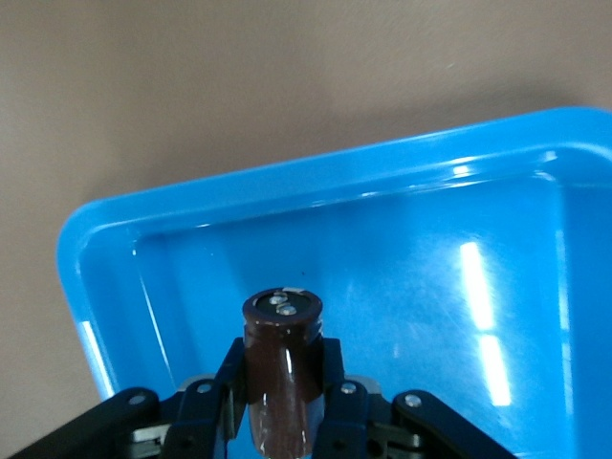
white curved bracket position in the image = white curved bracket not found
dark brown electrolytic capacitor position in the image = (279, 367)
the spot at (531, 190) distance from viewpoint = 161 millimeters
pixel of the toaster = not found
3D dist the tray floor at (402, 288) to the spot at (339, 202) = 52 millimeters
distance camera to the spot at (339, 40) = 164 millimeters
